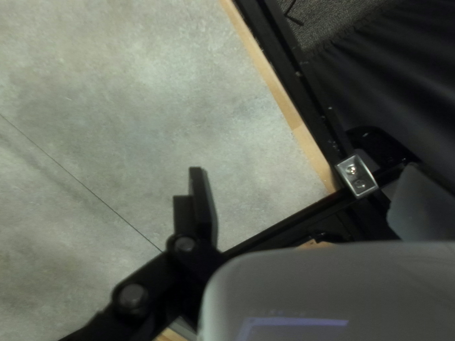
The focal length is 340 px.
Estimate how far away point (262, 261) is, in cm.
7.9
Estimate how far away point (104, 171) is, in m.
0.276
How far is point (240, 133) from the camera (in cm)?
26.2
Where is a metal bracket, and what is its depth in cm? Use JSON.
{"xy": [355, 174], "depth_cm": 28.2}
